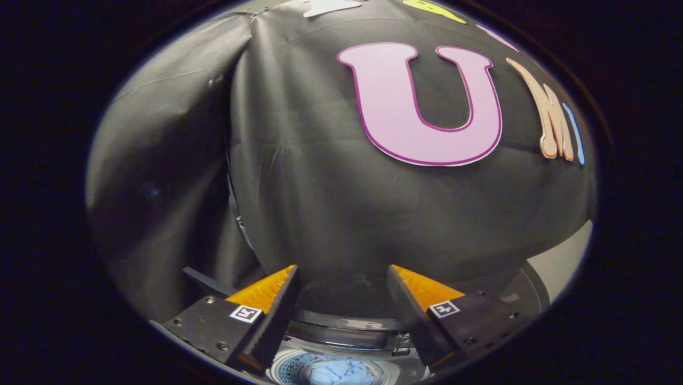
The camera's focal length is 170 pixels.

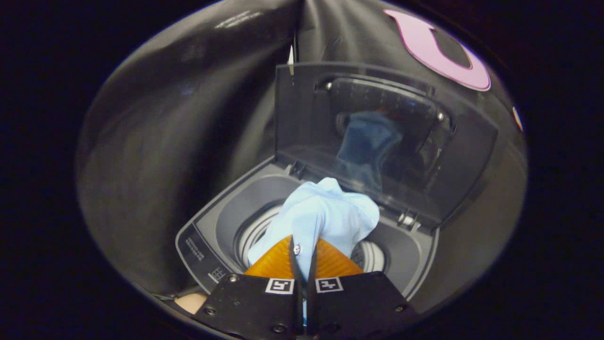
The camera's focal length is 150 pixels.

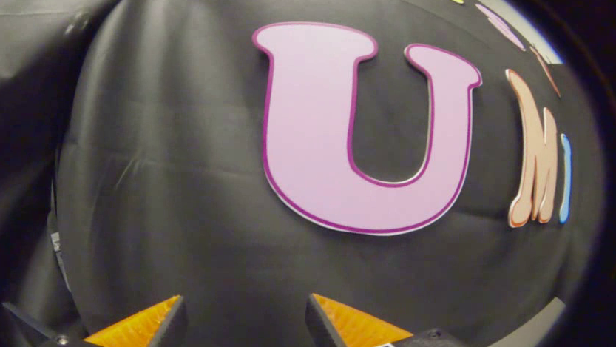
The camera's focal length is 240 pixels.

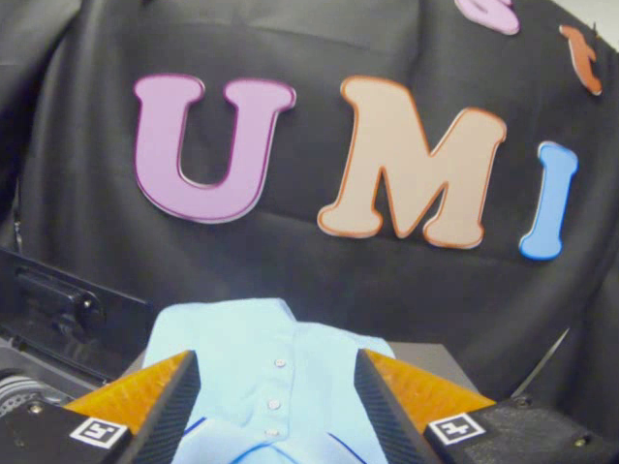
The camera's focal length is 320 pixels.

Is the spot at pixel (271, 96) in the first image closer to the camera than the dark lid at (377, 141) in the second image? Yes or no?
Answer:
No
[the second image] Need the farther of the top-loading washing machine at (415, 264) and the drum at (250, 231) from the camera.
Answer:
The drum
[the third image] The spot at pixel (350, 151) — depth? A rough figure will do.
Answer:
26 cm
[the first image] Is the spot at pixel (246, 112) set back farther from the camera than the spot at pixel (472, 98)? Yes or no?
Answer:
Yes
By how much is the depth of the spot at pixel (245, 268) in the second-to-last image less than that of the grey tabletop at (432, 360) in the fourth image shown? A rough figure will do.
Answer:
9 cm
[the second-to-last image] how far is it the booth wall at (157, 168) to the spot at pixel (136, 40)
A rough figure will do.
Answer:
20 cm
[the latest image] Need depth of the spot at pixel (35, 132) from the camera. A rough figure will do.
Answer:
42 cm
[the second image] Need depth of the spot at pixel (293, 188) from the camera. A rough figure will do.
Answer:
26 cm
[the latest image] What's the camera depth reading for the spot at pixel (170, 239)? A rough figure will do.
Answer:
54 cm
